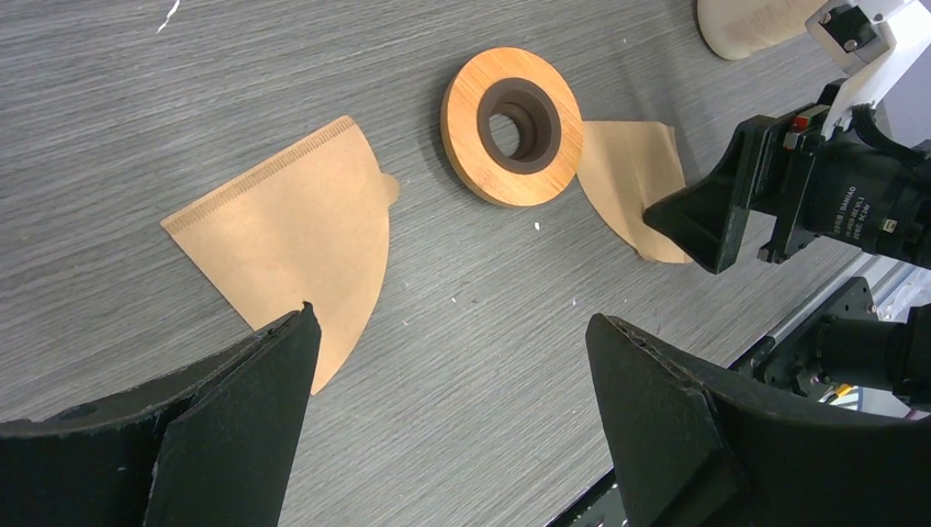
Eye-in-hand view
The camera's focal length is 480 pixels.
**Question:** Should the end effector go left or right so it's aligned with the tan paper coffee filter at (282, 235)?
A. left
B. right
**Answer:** A

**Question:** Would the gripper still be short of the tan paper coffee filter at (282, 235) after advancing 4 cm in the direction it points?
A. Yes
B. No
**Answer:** A

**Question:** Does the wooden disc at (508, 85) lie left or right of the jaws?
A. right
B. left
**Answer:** A

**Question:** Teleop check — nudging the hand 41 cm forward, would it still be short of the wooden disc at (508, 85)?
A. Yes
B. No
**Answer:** B

